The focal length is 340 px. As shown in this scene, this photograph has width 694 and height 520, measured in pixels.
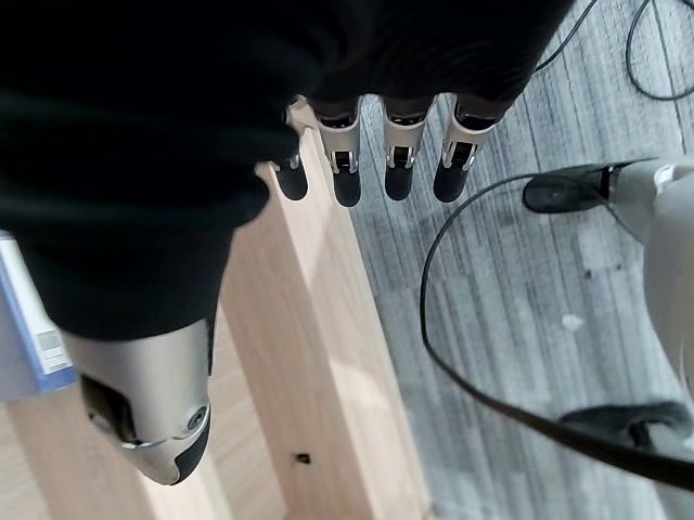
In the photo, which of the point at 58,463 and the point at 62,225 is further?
the point at 58,463

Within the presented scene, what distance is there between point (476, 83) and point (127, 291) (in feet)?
0.293

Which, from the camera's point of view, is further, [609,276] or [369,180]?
[369,180]

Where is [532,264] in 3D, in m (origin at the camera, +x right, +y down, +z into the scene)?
(0.339, -0.021, 0.572)

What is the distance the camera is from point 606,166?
497 mm

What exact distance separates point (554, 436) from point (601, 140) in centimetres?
52.7

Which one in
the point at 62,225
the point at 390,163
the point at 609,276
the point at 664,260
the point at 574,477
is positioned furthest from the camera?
the point at 574,477

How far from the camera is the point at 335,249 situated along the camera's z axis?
64.3 centimetres

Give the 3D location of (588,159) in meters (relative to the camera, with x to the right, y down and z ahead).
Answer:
(0.389, -0.177, 0.512)

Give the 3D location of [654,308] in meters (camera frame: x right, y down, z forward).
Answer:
(0.249, 0.024, 0.260)

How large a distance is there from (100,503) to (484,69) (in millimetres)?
580

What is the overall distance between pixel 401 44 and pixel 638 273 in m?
0.635

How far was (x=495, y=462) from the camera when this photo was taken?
661 mm

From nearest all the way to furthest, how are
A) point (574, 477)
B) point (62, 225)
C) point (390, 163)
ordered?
point (62, 225), point (390, 163), point (574, 477)

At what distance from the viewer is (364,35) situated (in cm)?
6.1

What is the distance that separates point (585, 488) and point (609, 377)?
21.5 cm

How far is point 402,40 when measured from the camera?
65 millimetres

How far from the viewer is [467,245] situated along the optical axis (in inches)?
23.97

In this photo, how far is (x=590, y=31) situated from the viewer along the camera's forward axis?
0.480 m

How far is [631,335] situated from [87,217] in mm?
705

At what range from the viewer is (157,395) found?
0.063 m

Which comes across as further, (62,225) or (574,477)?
(574,477)

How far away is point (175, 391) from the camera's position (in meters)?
0.065
